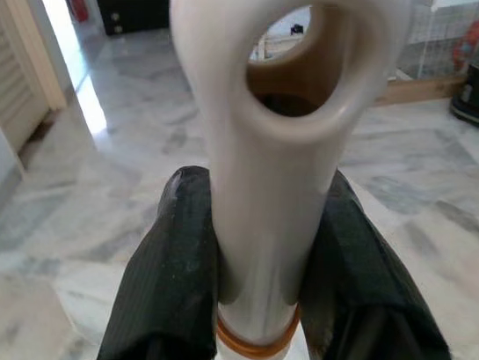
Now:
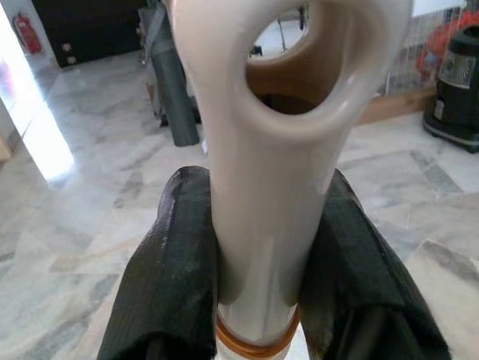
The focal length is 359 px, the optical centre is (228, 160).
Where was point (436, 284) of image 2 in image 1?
[443, 232]
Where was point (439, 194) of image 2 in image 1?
[456, 165]
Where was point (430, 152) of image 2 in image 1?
[453, 132]
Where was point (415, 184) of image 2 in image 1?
[435, 155]
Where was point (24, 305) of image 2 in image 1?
[87, 218]
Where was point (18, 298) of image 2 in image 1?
[82, 213]
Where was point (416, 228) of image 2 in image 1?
[431, 189]
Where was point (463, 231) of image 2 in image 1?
[474, 195]
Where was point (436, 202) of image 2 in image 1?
[452, 171]
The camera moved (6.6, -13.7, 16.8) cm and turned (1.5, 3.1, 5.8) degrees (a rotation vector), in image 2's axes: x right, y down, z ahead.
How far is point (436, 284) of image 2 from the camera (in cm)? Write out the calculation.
Match in image 1: (443, 232)
Lens distortion: small
With the camera's turn undone = (443, 232) rotated by (-1.5, -3.1, -5.8) degrees = (425, 219)
Disparity in y = 219 - 284 = -65 px
Pixels from centre = 219 - 160 = 59 px
Depth = (focal length * move down - pixels from centre * move ahead) / disparity = (359 * (-13.7) - 59 * 16.8) / (-65) = (-4918.3 - 991.2) / (-65) = -5909.5 / (-65) = 90.9 cm
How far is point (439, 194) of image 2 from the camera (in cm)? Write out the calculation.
Match in image 1: (456, 165)
Lens distortion: small
With the camera's turn undone = (456, 165) rotated by (-1.5, -3.1, -5.8) degrees = (429, 153)
Disparity in y = 153 - 194 = -41 px
Pixels from centre = 153 - 160 = -7 px
Depth = (focal length * move down - pixels from centre * move ahead) / disparity = (359 * (-13.7) - (-7) * 16.8) / (-41) = (-4918.3 - (-117.6)) / (-41) = -4800.7 / (-41) = 117.1 cm
